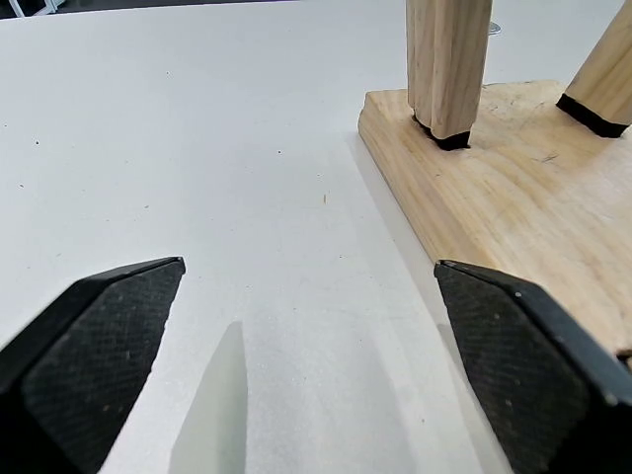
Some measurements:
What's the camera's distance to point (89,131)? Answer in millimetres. 191 mm
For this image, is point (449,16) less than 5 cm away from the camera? Nope
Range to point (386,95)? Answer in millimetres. 176 mm
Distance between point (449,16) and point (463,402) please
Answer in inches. 5.1 in
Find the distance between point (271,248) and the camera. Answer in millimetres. 137 mm
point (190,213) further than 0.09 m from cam Yep
